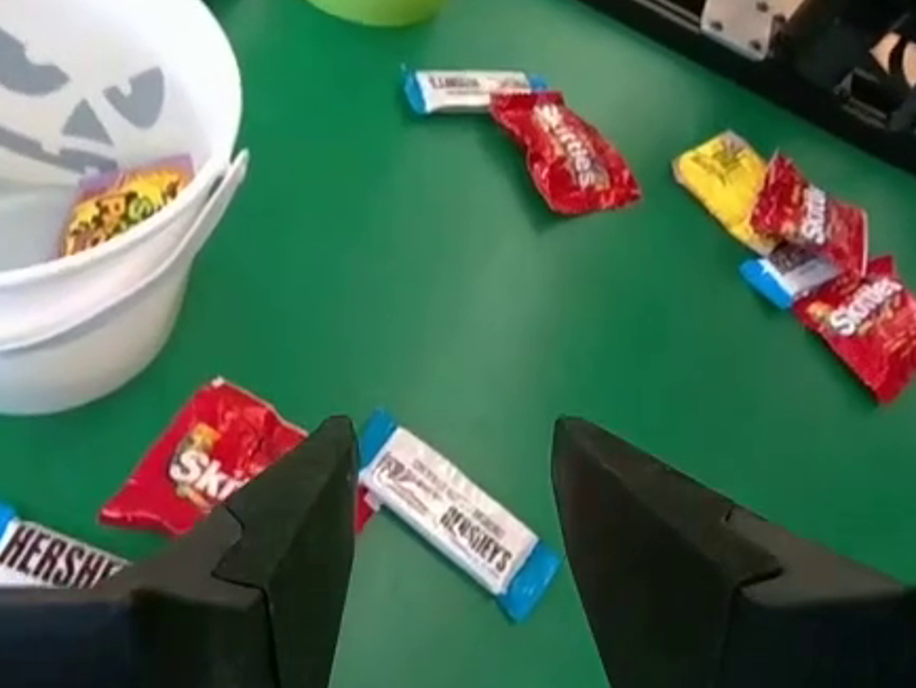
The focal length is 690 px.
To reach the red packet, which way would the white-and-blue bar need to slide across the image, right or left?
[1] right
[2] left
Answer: 2
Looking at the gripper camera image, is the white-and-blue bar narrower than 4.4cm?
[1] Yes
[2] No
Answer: 1
